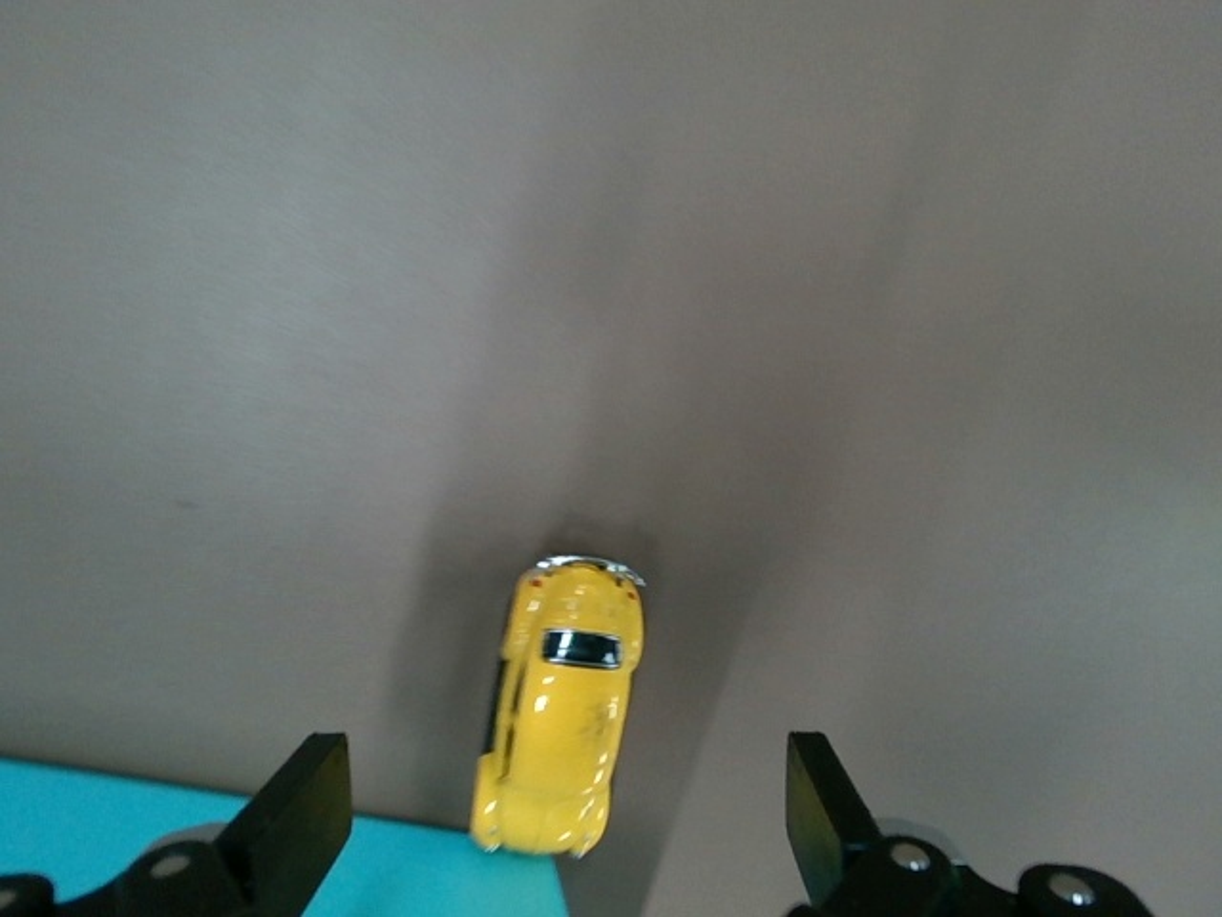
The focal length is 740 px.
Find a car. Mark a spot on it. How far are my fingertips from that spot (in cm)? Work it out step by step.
Where the fingertips would meet: at (570, 746), depth ≈ 16.4 cm
Car: at (575, 629), depth ≈ 22.4 cm
Ahead = object depth - fingertip depth = 22.4 - 16.4 = 6.0 cm
Right of the fingertips ≈ -0.2 cm
Down from the fingertips ≈ -1.3 cm
Straight-line distance = √(ahead² + right² + down²) = √(6.0² + (-0.2)² + (-1.3)²) = 6.1 cm
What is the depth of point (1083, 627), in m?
0.30
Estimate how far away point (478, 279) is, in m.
0.23
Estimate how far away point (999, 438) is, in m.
0.28
